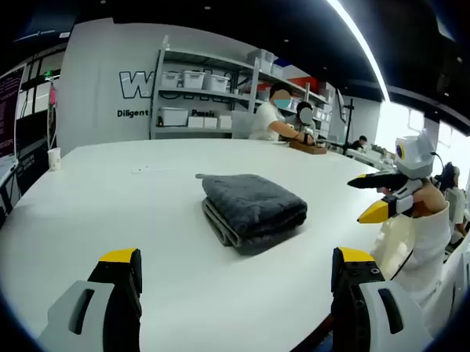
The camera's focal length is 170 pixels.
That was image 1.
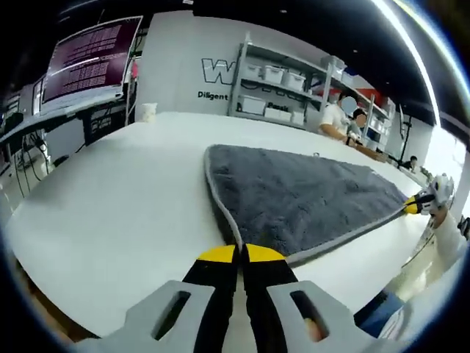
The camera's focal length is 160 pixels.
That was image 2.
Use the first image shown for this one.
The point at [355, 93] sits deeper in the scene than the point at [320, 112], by 0.57 m.
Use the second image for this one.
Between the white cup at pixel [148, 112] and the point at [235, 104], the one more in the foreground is the white cup at pixel [148, 112].
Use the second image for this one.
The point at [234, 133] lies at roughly 0.58 m from the camera.
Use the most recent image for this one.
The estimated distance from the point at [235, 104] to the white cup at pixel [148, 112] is 1.77 m.
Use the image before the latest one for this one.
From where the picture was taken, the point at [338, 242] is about 0.28 m away.
